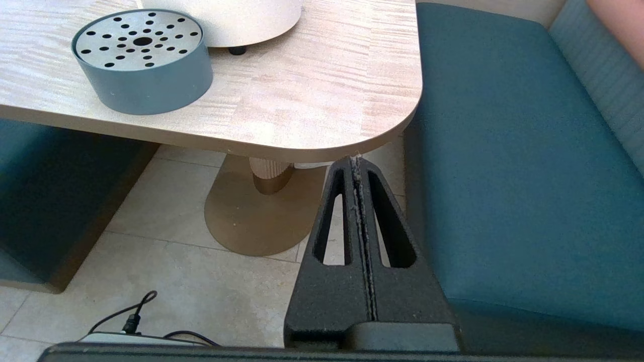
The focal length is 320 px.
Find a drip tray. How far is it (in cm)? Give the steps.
Pixel: (143, 60)
Endpoints: (85, 74), (207, 48)
Apparent size = √((207 − 85)² + (74 − 48)²) = 125 px
Physical size ≈ 11.5 cm
Depth = focal length × physical size ÷ apparent size = 320 × 11.5 ÷ 125 = 29.4 cm
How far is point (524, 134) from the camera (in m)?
0.808
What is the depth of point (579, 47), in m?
1.033
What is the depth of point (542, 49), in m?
1.083
